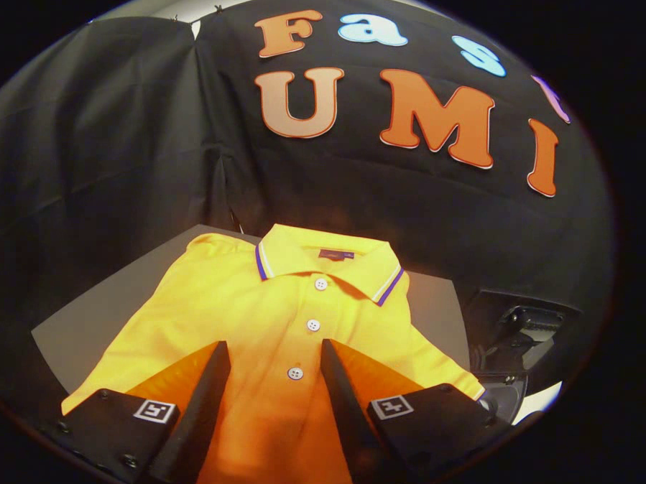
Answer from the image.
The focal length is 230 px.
For the grey table at (x=89, y=324) and the surface at (x=315, y=81), whose distance to the camera is larger? Not visible? Then just say "null".
The surface at (x=315, y=81).
